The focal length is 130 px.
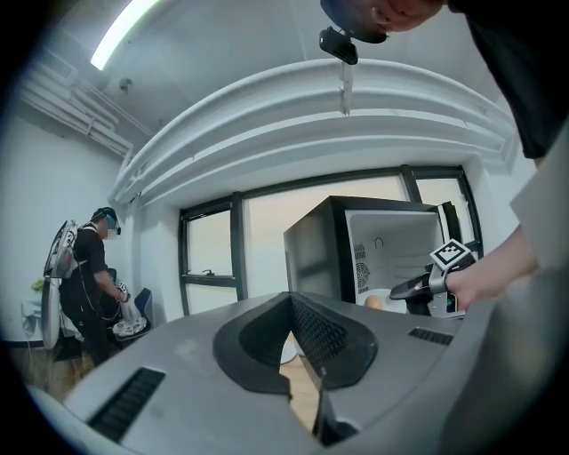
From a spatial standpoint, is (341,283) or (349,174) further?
(349,174)

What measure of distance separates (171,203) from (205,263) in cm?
85.3

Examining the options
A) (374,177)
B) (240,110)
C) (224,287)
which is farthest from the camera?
(224,287)

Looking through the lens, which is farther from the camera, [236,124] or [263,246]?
[263,246]

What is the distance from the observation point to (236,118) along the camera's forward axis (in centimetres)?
69.0

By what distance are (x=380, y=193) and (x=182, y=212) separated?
2.241 metres

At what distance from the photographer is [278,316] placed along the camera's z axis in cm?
8.9

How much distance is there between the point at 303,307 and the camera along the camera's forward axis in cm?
8.9

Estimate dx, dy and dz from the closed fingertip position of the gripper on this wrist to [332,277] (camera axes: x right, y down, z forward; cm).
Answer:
(5.8, 1.8, 6.9)

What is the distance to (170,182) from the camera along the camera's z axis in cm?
117.9

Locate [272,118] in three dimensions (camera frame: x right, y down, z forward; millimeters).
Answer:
(-90, -692, 713)

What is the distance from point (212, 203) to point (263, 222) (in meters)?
0.656

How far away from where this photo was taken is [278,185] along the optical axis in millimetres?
1212

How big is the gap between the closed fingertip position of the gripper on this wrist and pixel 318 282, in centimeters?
13.0

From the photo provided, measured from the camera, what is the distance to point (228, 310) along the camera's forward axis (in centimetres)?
7.7

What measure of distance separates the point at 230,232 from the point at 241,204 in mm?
294

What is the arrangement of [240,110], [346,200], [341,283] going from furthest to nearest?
[240,110], [346,200], [341,283]

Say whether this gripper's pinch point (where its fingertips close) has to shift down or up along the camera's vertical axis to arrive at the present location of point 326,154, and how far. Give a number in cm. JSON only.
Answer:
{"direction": "up", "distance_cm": 57.9}

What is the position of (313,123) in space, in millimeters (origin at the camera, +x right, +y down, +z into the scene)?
(189, -741, 802)

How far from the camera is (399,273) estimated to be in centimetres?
39.4

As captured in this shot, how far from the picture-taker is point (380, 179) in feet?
3.412

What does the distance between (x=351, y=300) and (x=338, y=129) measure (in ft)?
3.684

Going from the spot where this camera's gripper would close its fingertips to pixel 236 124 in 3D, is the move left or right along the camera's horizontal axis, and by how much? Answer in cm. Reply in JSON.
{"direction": "left", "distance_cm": 33.6}

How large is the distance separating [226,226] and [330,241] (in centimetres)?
132.8

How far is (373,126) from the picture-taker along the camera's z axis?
78.2cm

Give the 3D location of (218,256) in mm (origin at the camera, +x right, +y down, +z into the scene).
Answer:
(-722, 305, 1314)

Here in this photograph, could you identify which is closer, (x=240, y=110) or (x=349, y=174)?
(x=240, y=110)
